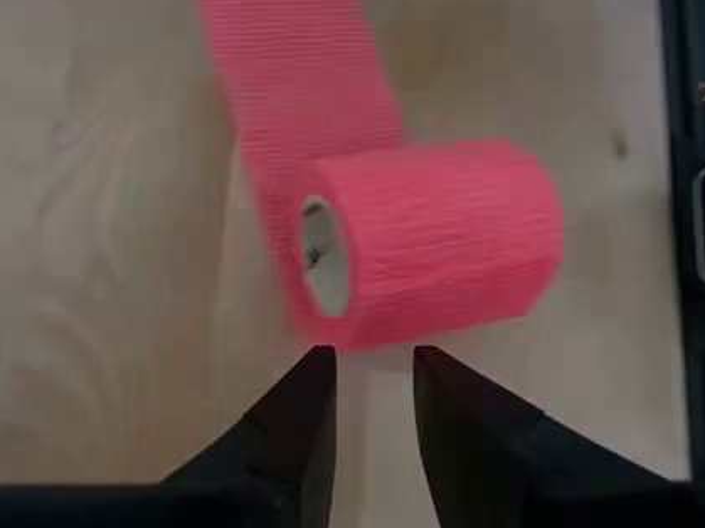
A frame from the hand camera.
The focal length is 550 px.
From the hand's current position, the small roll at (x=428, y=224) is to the right.
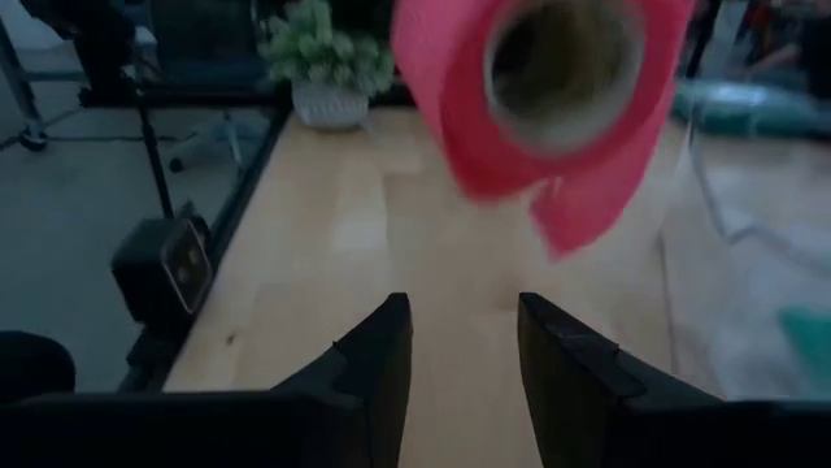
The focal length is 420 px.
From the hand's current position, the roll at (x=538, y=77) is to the right.
